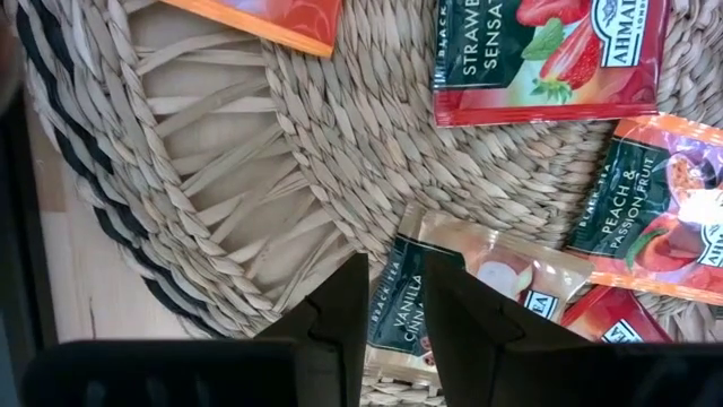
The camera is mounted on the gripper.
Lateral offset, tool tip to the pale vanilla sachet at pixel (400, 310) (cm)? right: 0.3
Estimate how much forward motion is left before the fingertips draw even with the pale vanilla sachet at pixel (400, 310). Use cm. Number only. 1.3
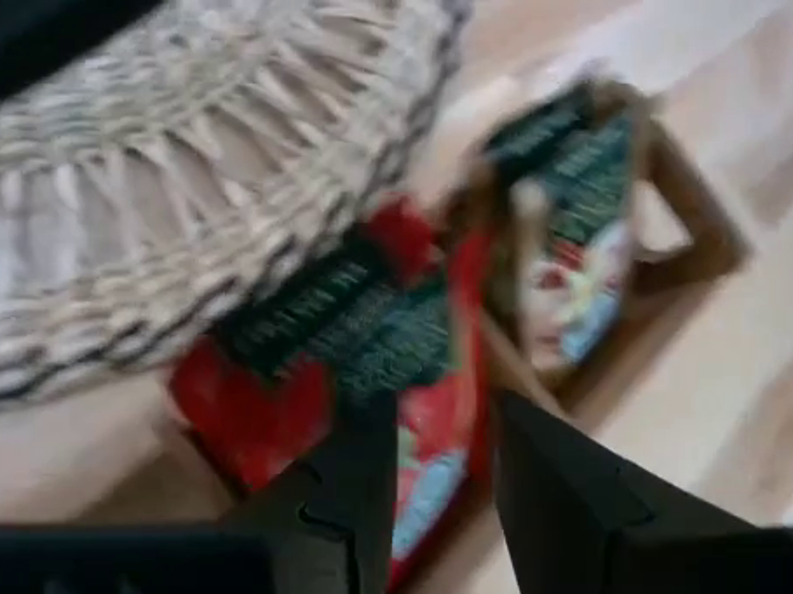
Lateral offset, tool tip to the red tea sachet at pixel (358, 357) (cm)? left: 1.8
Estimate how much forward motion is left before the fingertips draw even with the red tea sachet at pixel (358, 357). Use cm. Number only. 1.2
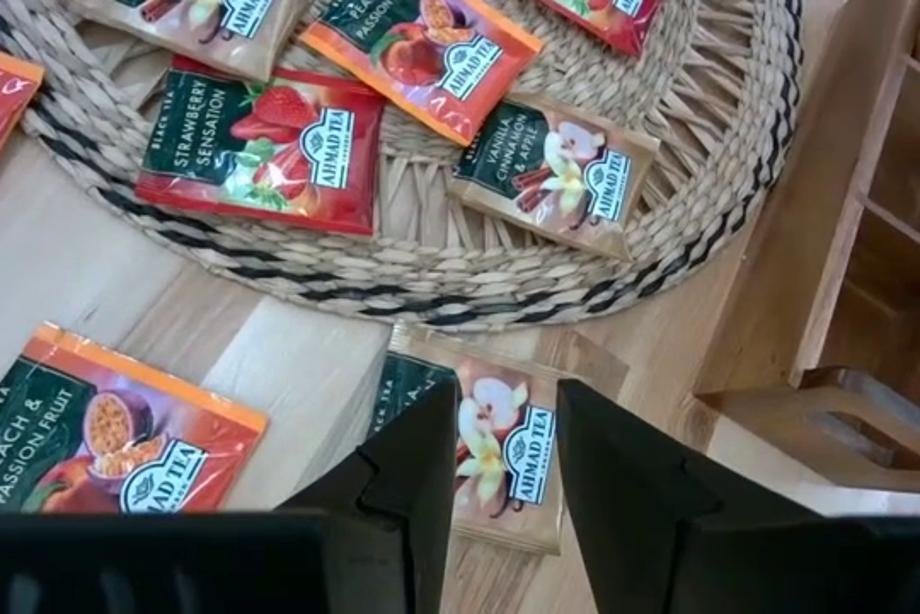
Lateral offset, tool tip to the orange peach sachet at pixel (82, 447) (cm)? left: 12.1
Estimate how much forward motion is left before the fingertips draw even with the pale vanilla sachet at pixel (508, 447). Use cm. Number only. 7.0
